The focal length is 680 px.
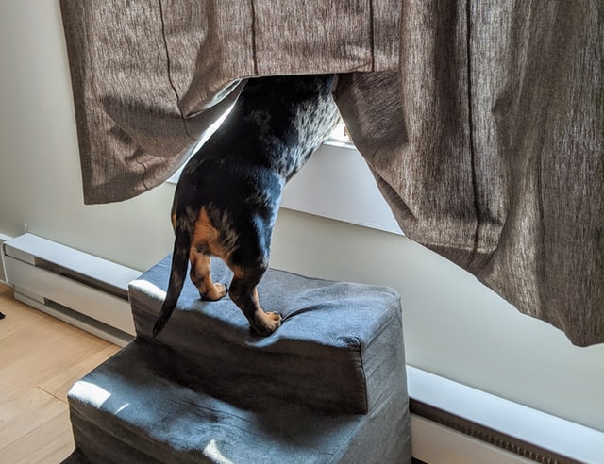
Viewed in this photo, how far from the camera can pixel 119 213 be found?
1630 millimetres

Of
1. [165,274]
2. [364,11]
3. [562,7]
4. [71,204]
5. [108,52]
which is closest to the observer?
[562,7]

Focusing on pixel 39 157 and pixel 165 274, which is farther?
pixel 39 157

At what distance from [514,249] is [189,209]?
455 mm

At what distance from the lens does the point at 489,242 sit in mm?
793

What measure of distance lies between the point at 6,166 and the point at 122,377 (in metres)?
0.97

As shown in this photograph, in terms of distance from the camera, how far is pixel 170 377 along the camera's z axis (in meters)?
1.15

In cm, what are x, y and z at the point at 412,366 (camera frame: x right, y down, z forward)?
(20, 25, 125)

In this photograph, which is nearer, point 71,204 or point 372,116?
point 372,116

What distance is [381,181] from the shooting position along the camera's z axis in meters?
0.88

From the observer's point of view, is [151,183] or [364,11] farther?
[151,183]

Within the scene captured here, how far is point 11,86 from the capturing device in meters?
1.70

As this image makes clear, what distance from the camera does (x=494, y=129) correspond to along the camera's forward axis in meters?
0.75

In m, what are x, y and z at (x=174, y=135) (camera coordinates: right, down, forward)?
(-0.20, -0.15, 1.05)

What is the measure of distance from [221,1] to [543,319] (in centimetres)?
55

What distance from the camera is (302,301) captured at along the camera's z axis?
44.6 inches

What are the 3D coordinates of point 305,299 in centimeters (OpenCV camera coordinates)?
(1, 11, 114)

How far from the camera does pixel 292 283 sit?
3.94 ft

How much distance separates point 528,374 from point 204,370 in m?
0.53

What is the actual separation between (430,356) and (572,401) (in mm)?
250

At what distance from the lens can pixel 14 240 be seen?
1821 millimetres

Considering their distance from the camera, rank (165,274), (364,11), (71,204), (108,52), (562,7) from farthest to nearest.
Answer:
1. (71,204)
2. (165,274)
3. (108,52)
4. (364,11)
5. (562,7)

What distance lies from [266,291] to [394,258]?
23 cm
